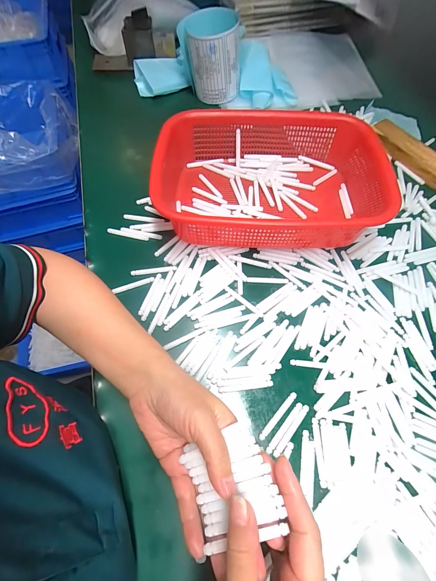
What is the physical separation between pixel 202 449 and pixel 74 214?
0.771 meters

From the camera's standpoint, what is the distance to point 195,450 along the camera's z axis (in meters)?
0.212

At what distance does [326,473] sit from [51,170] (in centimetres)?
78.1

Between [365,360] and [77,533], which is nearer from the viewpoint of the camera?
[77,533]

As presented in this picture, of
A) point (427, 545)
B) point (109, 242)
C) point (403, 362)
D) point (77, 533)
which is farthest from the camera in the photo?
point (109, 242)

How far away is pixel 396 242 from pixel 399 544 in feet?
1.084

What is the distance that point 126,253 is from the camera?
365mm

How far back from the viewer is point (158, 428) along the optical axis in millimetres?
223

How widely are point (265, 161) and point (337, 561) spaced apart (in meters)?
0.472

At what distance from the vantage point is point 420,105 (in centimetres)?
63.6

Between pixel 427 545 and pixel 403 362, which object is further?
pixel 403 362

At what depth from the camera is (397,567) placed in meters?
0.225

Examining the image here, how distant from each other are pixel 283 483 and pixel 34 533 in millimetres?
156

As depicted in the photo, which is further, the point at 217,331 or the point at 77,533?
the point at 217,331

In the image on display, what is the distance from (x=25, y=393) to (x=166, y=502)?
162 millimetres

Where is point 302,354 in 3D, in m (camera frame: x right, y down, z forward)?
(0.097, 0.073, 0.307)

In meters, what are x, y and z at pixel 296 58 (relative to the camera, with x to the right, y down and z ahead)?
(0.168, -0.495, 0.572)

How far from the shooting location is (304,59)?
0.574 meters

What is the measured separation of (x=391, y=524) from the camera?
0.776 ft

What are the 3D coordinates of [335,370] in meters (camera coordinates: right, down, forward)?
(0.129, 0.089, 0.296)

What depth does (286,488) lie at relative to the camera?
0.606 feet

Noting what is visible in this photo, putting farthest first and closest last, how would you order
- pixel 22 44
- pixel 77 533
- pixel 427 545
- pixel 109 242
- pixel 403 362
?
pixel 22 44
pixel 109 242
pixel 403 362
pixel 427 545
pixel 77 533

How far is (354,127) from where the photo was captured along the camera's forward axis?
0.365m
